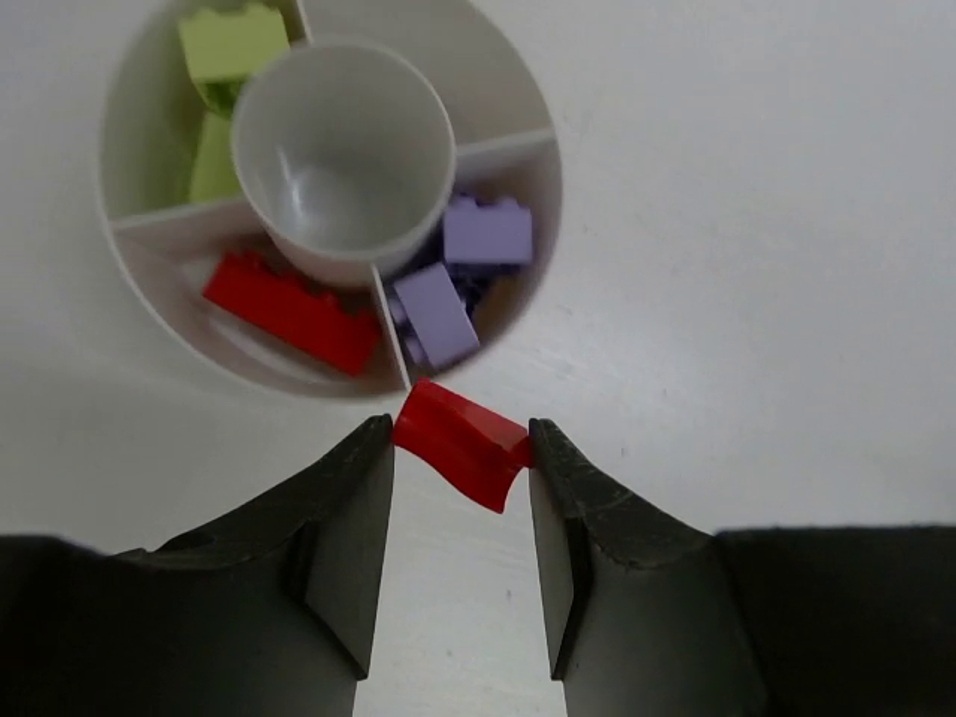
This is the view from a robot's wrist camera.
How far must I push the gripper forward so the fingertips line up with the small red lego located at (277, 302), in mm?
69 mm along the approach axis.
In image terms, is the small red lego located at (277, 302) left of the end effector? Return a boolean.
true
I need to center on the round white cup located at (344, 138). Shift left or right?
Looks like left.
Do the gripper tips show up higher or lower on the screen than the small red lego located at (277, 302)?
In the image, the gripper tips appear lower than the small red lego located at (277, 302).
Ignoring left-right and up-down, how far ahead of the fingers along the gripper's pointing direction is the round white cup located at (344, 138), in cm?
It's 12.4 cm.
